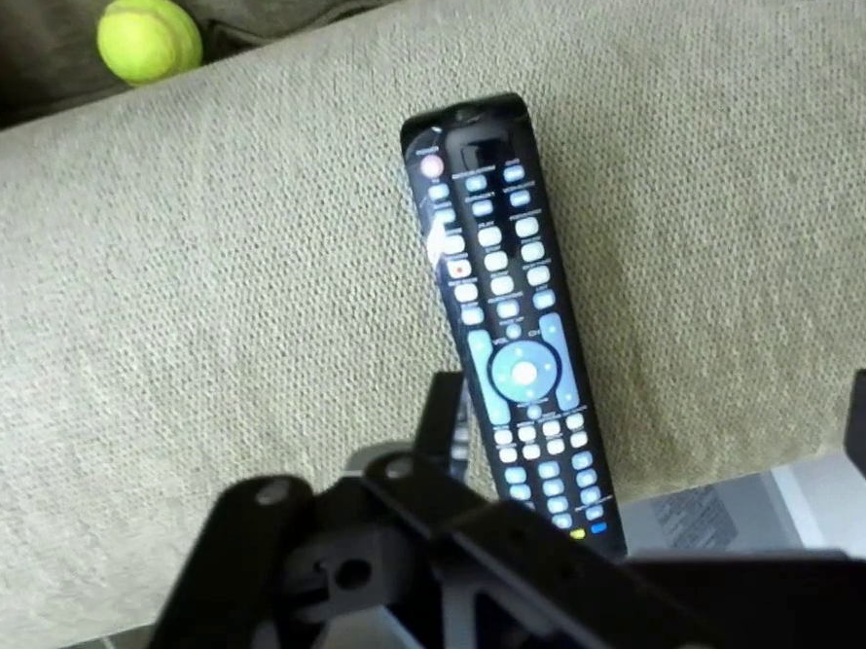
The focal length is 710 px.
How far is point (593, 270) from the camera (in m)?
0.290
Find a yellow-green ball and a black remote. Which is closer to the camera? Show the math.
Yellow-green ball: pixel (148, 29), depth ≈ 43.9 cm
Black remote: pixel (468, 141), depth ≈ 24.3 cm
Comparison: 24.3 < 43.9
Closer: black remote
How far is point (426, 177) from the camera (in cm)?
24.4
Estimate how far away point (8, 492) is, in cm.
31.0
